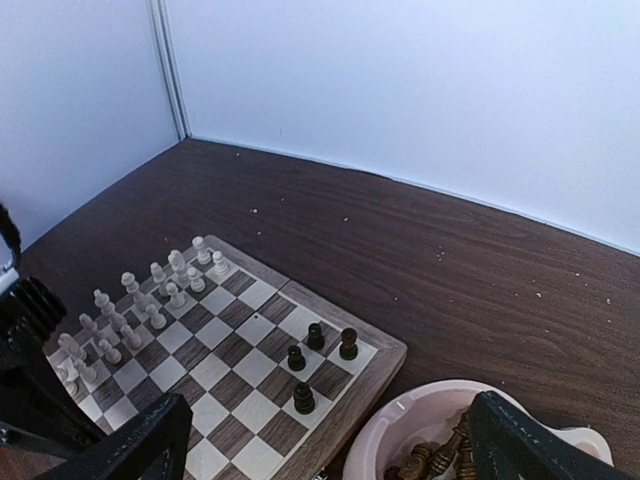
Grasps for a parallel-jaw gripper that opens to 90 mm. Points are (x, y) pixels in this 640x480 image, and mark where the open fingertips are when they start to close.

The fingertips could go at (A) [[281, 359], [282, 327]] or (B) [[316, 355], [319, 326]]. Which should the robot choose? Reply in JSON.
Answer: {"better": "B", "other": "misses"}

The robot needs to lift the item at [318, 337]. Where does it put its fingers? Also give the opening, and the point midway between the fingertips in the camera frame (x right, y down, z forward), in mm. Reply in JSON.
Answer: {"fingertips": [[302, 337], [330, 343]], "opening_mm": 26, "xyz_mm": [-8, 93, 295]}

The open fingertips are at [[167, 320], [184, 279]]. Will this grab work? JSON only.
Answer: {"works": false, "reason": "blocked"}

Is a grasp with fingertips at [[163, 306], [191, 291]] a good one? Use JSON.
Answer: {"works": true}

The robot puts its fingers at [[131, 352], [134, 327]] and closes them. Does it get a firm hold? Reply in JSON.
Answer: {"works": true}

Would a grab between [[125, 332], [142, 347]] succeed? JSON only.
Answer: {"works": true}

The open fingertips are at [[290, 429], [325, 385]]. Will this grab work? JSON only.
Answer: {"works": true}

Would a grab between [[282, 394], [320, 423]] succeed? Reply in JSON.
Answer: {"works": true}

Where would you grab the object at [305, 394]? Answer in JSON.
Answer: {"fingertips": [[291, 390], [318, 418]]}

